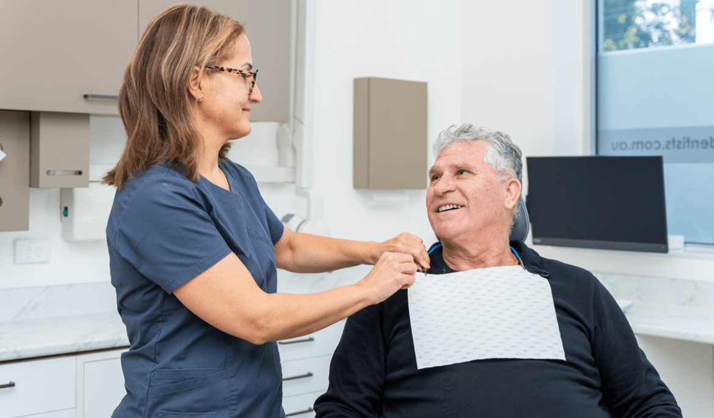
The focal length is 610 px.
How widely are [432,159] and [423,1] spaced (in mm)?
931

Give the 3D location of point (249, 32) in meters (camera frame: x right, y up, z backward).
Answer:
(-0.47, 0.76, -2.66)

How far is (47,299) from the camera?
2.52 meters

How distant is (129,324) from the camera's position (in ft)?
4.01

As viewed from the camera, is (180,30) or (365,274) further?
(365,274)

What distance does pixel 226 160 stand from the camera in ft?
4.89

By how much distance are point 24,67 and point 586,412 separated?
206 cm

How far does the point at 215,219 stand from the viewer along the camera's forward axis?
3.98 ft

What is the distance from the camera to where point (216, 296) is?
1.12 meters

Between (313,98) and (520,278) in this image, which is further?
(313,98)

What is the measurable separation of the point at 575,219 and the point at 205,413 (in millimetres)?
2191

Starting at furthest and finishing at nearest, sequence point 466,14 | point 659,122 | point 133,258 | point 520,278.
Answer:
1. point 466,14
2. point 659,122
3. point 520,278
4. point 133,258

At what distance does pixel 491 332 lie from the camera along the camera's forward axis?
1483mm

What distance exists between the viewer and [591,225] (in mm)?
2859

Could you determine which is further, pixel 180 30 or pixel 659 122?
pixel 659 122

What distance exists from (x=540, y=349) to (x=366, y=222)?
2.04 m

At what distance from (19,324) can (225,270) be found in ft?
5.50

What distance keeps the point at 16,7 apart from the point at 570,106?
258 centimetres

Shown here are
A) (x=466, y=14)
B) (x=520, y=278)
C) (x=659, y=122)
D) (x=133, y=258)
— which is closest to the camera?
(x=133, y=258)

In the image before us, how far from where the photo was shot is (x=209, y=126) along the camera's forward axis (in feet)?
4.25

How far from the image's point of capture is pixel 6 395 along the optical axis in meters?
1.99

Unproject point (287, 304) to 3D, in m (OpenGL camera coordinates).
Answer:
(-0.13, -0.18, -1.15)

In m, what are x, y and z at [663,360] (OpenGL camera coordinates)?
(1.22, -0.60, -2.45)
